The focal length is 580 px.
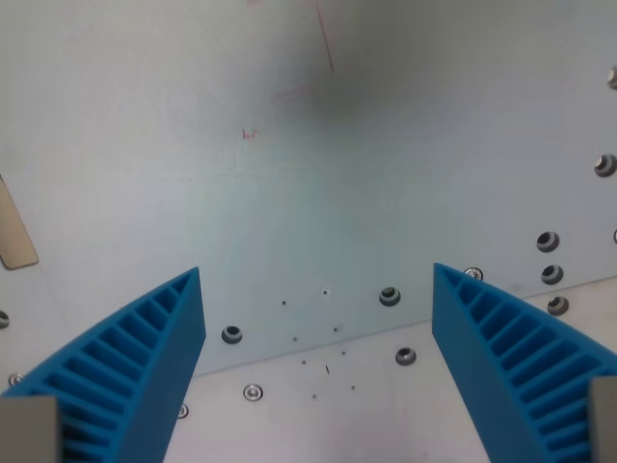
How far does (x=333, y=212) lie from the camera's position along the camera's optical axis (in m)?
0.466

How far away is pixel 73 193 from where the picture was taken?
0.460 metres

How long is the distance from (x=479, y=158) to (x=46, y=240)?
35.0cm

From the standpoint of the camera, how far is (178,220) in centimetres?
46.7

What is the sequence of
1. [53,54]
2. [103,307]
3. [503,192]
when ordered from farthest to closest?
[103,307] > [503,192] > [53,54]

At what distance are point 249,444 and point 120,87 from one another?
0.329 metres

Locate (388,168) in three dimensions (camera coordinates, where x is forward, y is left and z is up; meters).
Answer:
(0.454, -0.060, 0.054)

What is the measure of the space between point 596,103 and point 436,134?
12.0 centimetres

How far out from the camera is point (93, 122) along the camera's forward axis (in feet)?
1.443

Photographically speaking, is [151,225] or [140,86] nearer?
[140,86]

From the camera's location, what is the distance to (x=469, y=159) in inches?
17.85

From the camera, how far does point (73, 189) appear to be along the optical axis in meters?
0.458

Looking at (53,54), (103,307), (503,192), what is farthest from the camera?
(103,307)

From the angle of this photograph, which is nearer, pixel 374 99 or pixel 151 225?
pixel 374 99

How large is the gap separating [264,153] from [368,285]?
5.49 inches

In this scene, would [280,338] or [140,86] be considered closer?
[140,86]

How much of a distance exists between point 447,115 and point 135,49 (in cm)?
23.4

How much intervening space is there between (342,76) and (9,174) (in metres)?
0.266

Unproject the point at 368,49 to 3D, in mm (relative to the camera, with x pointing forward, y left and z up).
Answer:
(423, -41, 136)

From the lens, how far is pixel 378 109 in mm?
438

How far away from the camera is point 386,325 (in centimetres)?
50.0

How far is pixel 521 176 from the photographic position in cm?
45.9

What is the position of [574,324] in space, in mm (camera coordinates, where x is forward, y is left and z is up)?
(506, -226, -75)
